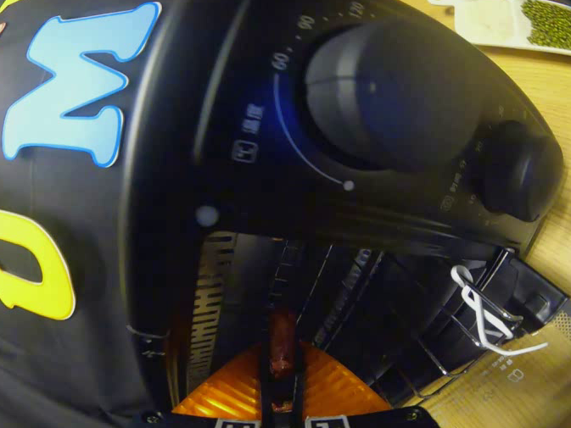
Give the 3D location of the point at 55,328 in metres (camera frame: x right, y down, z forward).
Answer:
(-0.550, 0.298, 0.412)

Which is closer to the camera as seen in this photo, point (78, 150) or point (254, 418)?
point (254, 418)

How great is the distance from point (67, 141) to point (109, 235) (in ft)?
0.63

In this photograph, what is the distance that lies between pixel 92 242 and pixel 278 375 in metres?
0.42

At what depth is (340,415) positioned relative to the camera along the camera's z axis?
59 mm

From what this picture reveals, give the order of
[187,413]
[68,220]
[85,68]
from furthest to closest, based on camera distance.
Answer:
[68,220], [85,68], [187,413]

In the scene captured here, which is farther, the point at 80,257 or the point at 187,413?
the point at 80,257

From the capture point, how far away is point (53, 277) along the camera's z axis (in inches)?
13.99

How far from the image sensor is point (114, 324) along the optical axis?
429 millimetres

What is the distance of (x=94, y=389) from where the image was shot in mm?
424

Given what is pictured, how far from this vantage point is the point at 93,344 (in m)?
0.43

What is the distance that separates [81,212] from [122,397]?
21.80 inches

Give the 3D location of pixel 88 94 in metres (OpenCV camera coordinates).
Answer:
(-0.297, -0.217, 0.294)

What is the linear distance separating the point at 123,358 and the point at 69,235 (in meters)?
0.35

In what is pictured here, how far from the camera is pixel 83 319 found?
0.41 metres

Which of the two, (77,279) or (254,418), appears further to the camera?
(77,279)

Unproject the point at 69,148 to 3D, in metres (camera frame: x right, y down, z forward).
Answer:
(-0.336, -0.125, 0.313)

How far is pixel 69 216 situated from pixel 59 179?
0.238 ft

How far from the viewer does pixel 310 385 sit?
8.4 centimetres

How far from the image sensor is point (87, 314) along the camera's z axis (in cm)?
40.5

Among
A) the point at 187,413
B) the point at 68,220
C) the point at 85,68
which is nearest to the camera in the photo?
the point at 187,413

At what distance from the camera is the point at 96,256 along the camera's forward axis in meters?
0.38

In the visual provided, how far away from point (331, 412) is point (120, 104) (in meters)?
0.46
